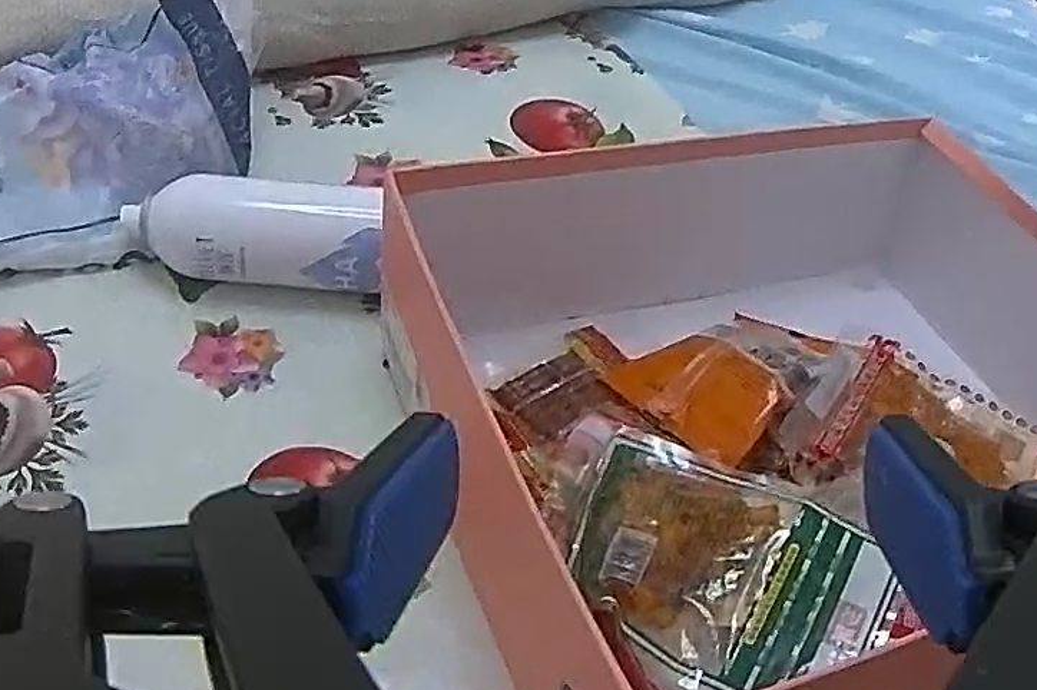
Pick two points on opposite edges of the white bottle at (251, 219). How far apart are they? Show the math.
Actual size ~ 5.6 cm
Edge pixels: (247, 281), (254, 179)
Apparent size = sqrt((254 - 247)**2 + (281 - 179)**2) = 102 px
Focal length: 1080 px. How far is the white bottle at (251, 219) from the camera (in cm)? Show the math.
Depth = focal length * actual size / apparent size = 1080 * 5.6 / 102 = 59.3 cm
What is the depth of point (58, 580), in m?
0.076
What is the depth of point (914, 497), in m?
0.118
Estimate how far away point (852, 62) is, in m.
0.912
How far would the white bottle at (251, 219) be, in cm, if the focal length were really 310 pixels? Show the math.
Depth = focal length * actual size / apparent size = 310 * 5.6 / 102 = 17.0 cm
